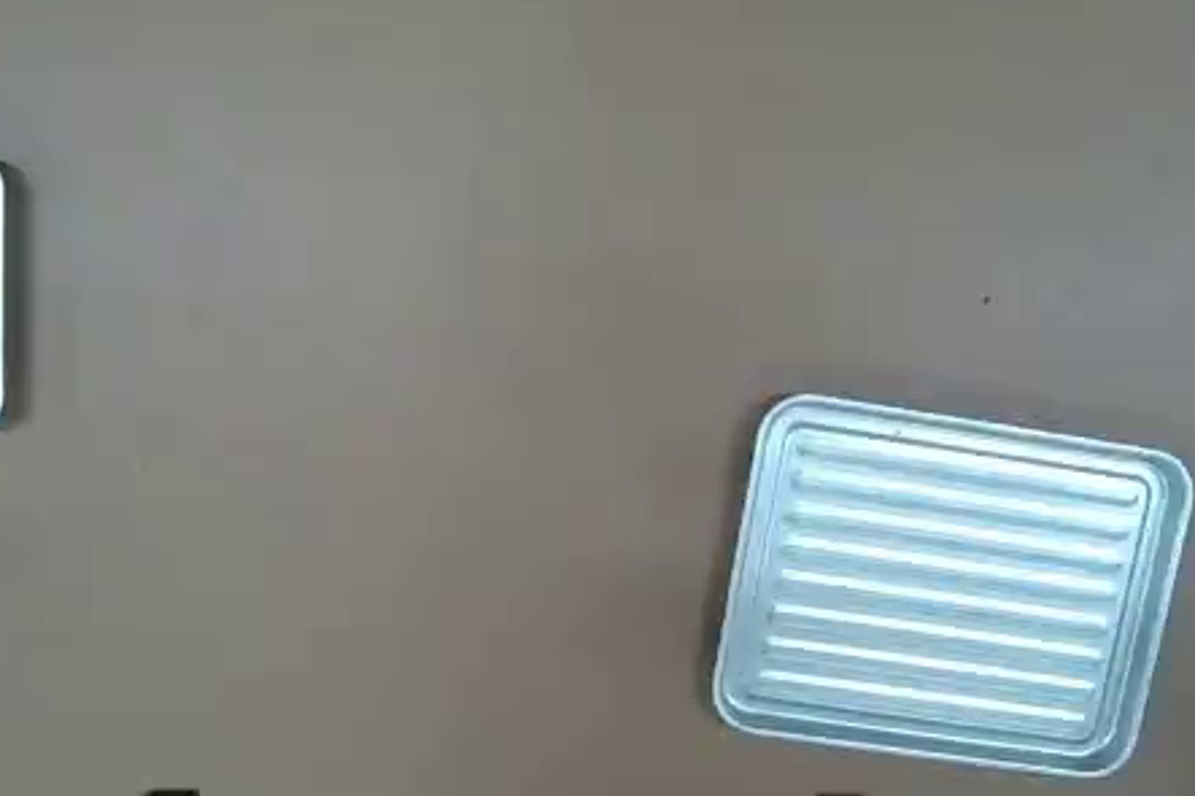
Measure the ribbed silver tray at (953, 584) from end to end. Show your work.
Real size ≈ 25.5 cm
Opposite edges: (739, 557), (1162, 624)
Size in pixels = √((1162 - 739)² + (624 - 557)²) = 428 px
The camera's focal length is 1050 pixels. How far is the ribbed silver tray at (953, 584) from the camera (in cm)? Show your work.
Depth = focal length × real size / size in pixels = 1050 × 25.5 / 428 = 62.6 cm
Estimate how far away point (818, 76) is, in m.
0.573
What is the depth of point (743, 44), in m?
0.569
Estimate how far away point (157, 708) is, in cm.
60.6
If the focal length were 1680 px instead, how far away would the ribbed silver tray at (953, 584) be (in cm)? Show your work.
Depth = focal length × real size / size in pixels = 1680 × 25.5 / 428 = 100.1 cm
